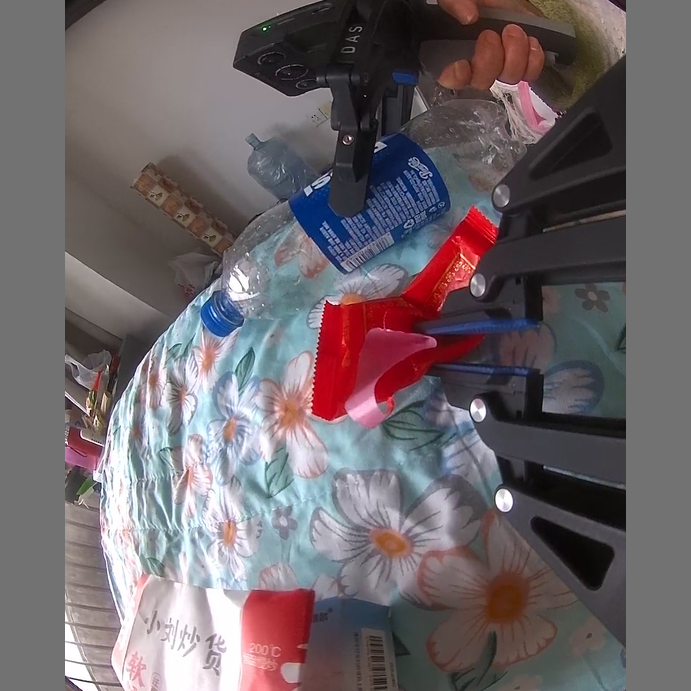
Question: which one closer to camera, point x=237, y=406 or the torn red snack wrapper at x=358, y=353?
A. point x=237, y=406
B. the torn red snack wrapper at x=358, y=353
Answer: B. the torn red snack wrapper at x=358, y=353

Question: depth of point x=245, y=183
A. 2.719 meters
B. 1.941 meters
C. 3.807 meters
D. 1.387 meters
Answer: D. 1.387 meters

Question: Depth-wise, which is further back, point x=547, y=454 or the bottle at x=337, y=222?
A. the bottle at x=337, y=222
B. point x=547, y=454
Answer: A. the bottle at x=337, y=222

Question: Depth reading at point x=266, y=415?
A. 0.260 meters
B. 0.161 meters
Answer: B. 0.161 meters

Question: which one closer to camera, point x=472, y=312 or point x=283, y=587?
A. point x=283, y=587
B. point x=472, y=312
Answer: B. point x=472, y=312

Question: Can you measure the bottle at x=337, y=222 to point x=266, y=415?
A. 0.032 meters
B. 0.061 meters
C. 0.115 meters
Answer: C. 0.115 meters

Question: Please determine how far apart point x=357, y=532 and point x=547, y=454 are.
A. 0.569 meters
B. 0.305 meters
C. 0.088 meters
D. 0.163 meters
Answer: C. 0.088 meters

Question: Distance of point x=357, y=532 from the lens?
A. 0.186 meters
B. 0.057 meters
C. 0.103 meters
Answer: C. 0.103 meters

